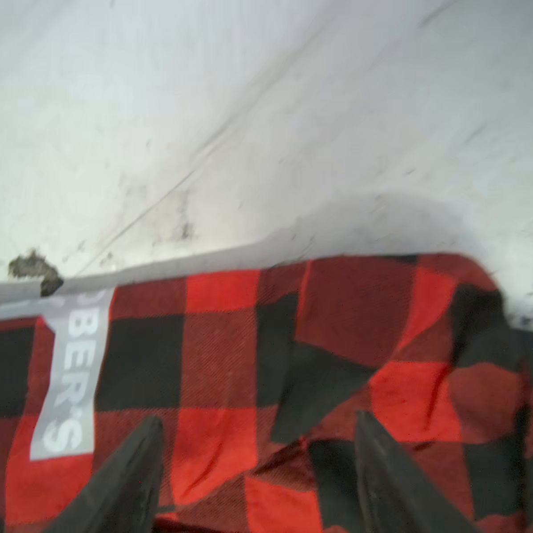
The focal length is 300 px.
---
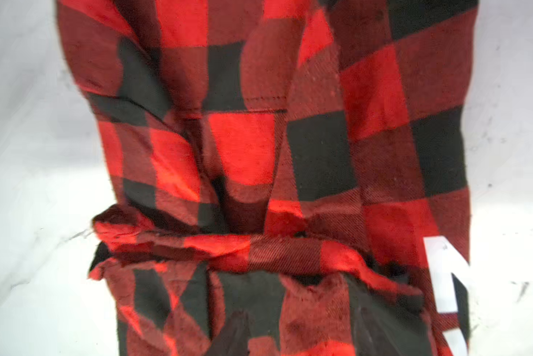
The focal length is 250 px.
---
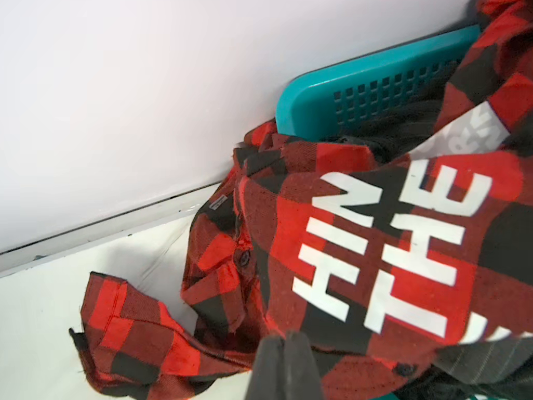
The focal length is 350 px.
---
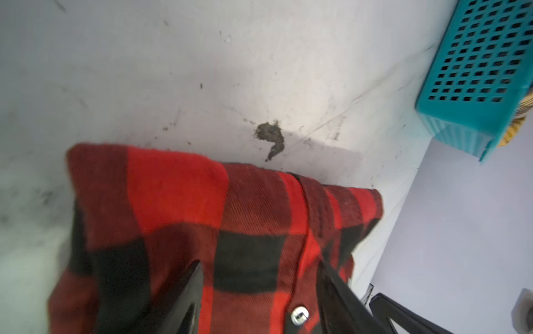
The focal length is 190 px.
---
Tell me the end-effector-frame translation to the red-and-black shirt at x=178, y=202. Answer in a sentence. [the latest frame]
You'd move 3.4 centimeters to the left, 4.1 centimeters up and 0.1 centimeters forward.

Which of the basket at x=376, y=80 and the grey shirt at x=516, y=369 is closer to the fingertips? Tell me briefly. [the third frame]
The grey shirt.

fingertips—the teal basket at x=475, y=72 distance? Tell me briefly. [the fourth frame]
Around 37.2 centimeters, I'd say.

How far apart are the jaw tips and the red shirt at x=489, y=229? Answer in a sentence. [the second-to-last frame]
I'd put it at 12.3 centimeters.

